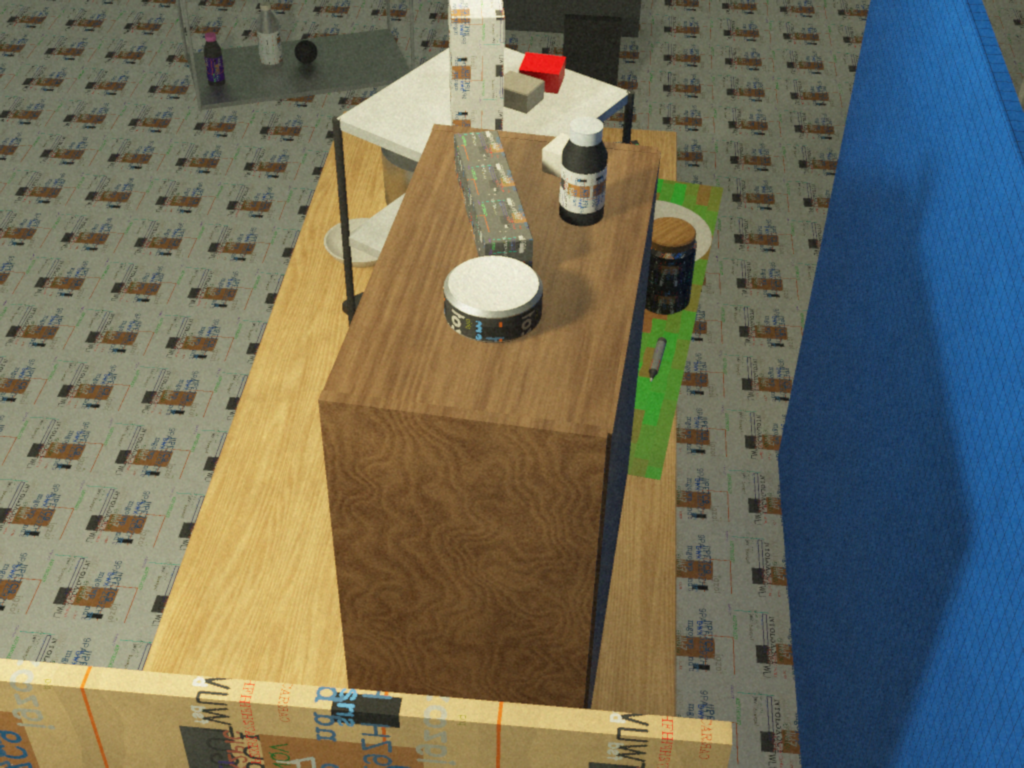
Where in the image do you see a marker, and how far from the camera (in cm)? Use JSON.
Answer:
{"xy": [657, 357], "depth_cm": 184.2}

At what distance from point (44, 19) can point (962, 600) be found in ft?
11.889

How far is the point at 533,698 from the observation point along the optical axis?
4.323 ft

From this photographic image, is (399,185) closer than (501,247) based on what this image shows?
No

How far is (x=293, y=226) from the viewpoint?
3.380 meters

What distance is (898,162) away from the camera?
184.2cm

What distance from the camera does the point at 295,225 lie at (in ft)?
11.100

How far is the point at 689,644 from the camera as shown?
2436 mm

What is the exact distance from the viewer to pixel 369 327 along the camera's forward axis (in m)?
1.174

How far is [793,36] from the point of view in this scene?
417.4cm

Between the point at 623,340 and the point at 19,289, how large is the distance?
2365 mm

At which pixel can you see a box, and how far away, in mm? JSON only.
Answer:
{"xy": [476, 63], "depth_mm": 1505}

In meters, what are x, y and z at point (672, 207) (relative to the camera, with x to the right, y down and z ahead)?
(0.247, -0.271, 2.101)

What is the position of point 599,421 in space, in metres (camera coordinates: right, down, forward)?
(0.070, 0.030, 1.090)

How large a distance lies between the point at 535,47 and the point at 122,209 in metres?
1.368

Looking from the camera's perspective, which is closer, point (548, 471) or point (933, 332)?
point (548, 471)

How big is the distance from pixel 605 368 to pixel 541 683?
342mm

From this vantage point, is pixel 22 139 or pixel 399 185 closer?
pixel 399 185

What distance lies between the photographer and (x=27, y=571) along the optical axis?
8.324 feet
